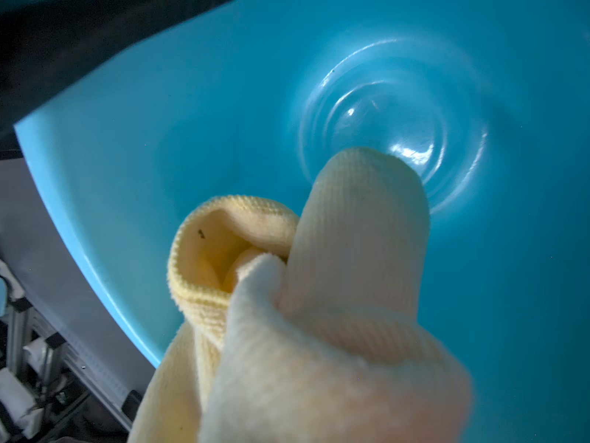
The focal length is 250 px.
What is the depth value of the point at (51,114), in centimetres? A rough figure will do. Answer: 6 centimetres
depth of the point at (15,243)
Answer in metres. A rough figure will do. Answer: 0.46 metres
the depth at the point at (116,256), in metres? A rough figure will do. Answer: 0.09 metres
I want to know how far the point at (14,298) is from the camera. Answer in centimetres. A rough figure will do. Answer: 51 centimetres
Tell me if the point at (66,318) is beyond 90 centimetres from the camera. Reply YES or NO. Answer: NO
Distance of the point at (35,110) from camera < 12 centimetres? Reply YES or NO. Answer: YES
